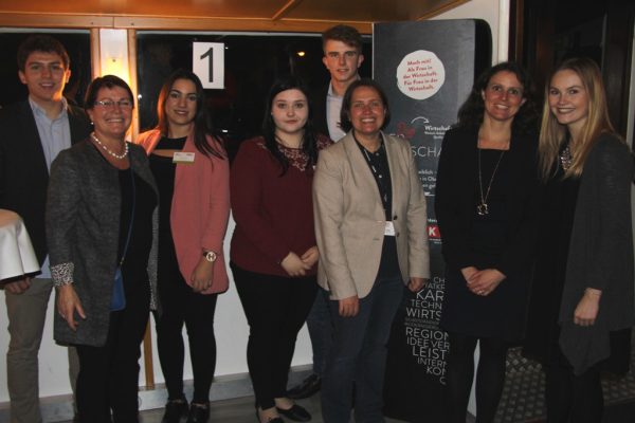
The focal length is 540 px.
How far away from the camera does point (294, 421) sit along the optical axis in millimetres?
2803

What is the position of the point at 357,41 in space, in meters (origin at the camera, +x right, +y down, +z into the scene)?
(0.20, -0.84, 2.68)

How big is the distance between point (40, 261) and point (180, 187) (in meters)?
0.69

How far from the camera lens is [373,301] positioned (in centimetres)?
237

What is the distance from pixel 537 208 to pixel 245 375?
1.96 metres

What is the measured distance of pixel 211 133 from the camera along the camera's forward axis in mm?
2570

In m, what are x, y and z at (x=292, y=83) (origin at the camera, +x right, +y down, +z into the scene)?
(-0.11, -0.56, 2.38)

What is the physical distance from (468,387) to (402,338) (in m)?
0.52

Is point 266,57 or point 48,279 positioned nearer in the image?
point 48,279

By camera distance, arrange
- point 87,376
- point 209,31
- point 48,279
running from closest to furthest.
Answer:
1. point 87,376
2. point 48,279
3. point 209,31

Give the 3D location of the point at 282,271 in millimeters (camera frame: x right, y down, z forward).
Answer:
(-157, 265, 2408)

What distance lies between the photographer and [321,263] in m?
2.35

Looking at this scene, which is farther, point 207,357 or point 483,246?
point 207,357

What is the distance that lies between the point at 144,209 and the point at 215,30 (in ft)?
4.56

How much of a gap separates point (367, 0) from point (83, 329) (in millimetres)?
2039

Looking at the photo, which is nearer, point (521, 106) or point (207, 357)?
point (521, 106)

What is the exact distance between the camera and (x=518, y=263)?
2146mm

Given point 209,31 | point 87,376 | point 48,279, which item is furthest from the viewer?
point 209,31

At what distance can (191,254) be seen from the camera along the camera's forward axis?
250 centimetres

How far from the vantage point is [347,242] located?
2.27 m

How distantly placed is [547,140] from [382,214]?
2.35ft

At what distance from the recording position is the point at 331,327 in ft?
9.64

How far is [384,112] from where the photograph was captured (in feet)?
7.69
